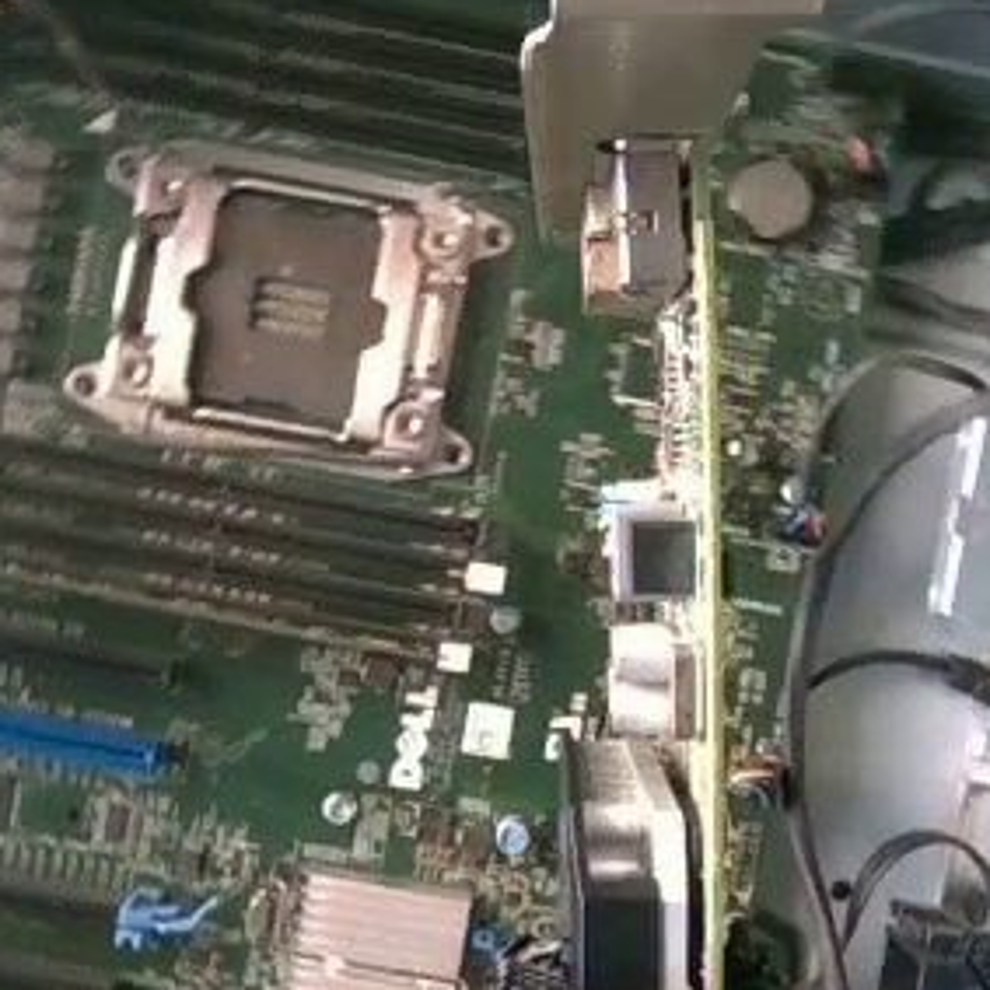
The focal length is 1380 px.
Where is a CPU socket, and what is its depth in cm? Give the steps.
Location: (288, 292)
Opposite edges: (122, 279), (455, 343)
Apparent size = √((455 − 122)² + (343 − 279)²) = 339 px
Real size ≈ 8.4 cm
Depth = focal length × real size ÷ apparent size = 1380 × 8.4 ÷ 339 = 34.2 cm
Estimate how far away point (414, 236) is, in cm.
34.3
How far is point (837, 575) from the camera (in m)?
0.357
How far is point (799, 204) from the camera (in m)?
0.347
